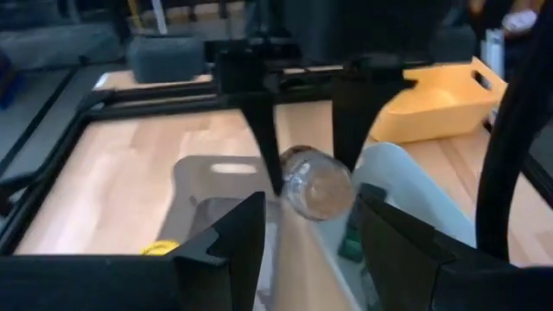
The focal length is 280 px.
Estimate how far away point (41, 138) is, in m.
1.87
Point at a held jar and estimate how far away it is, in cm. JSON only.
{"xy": [314, 186], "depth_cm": 15.9}
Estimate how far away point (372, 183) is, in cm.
37.5
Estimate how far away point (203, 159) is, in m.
0.35
